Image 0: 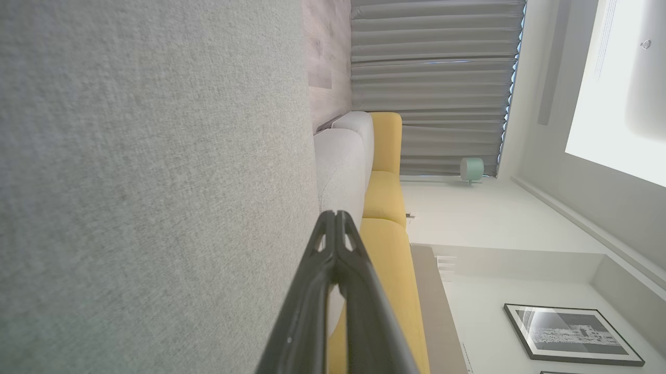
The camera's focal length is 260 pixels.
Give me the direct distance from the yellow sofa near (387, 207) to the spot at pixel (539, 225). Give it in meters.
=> Approx. 1.50m
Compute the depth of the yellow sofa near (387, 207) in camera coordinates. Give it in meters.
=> Approx. 1.94m
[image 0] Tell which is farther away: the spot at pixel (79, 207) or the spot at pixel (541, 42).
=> The spot at pixel (541, 42)
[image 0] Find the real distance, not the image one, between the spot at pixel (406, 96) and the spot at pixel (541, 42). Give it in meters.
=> Approx. 1.61m
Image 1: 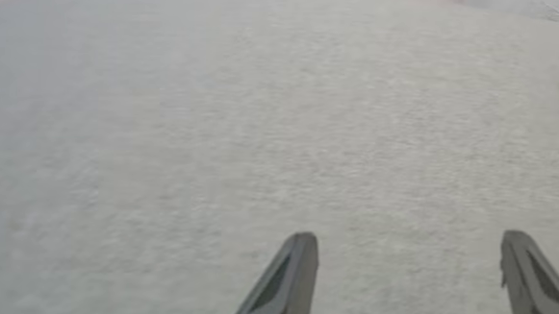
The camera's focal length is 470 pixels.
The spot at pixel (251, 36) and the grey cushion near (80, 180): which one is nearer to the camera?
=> The grey cushion near (80, 180)
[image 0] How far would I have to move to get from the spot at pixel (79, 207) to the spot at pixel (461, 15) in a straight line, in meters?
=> Approx. 3.93m
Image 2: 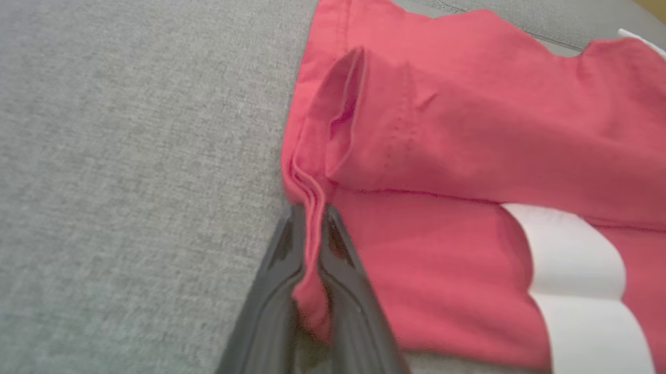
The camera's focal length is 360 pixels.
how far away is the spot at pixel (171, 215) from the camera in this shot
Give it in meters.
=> Approx. 0.09m
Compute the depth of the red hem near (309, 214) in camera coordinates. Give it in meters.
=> Approx. 0.10m
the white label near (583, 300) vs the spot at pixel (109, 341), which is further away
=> The white label near (583, 300)
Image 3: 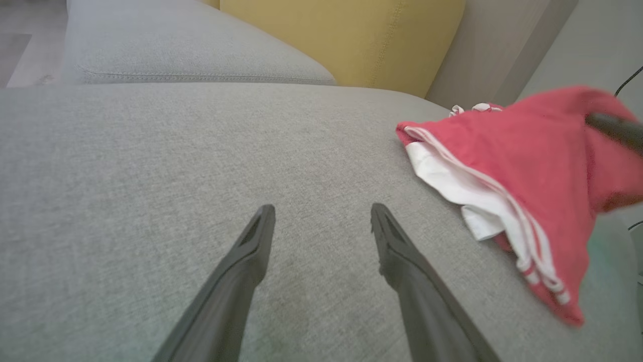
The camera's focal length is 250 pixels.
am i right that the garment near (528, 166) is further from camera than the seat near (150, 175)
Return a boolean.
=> True
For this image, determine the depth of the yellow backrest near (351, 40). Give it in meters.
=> Approx. 0.64m
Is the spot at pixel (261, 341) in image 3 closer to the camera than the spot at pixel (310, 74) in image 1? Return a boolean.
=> True
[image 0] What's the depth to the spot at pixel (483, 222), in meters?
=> Approx. 2.34m
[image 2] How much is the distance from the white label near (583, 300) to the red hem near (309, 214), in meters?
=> Approx. 0.08m
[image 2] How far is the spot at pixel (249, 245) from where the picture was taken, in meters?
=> Approx. 0.09m
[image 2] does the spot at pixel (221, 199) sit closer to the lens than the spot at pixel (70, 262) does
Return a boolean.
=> False
